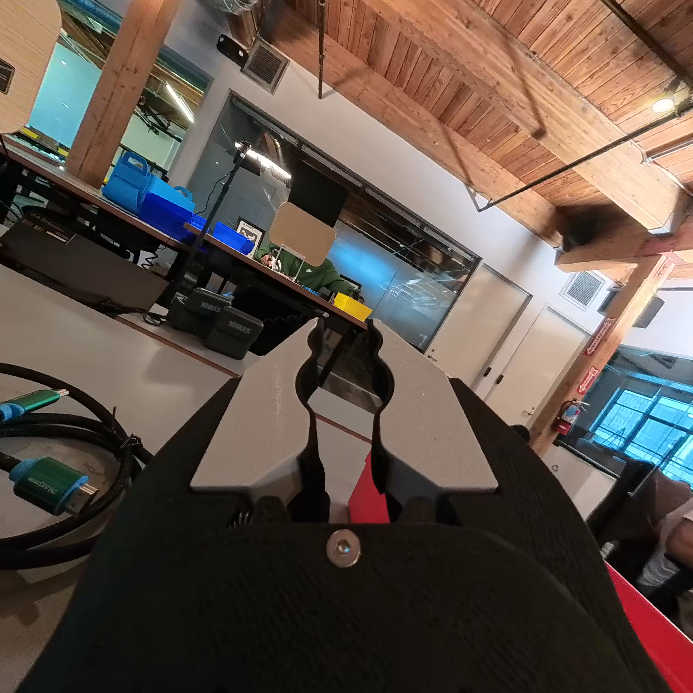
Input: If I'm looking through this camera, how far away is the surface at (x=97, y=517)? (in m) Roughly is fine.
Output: 0.18 meters
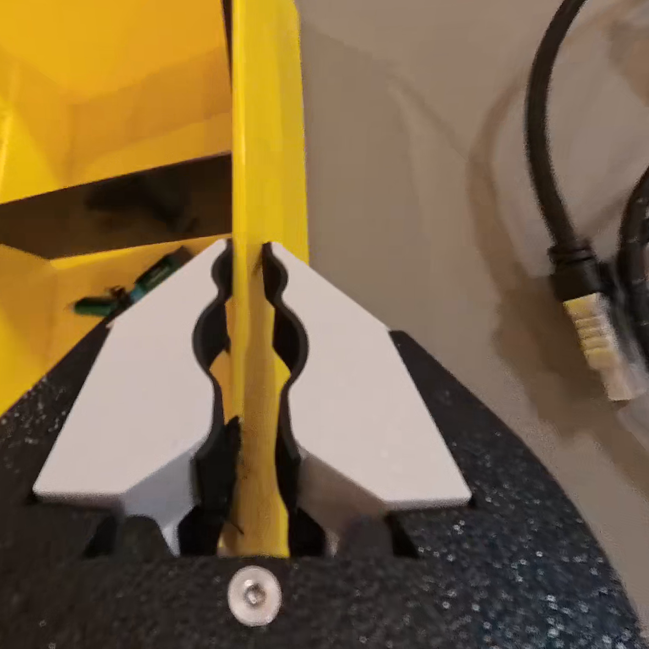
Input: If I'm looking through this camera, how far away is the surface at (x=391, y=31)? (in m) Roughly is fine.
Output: 0.24 meters
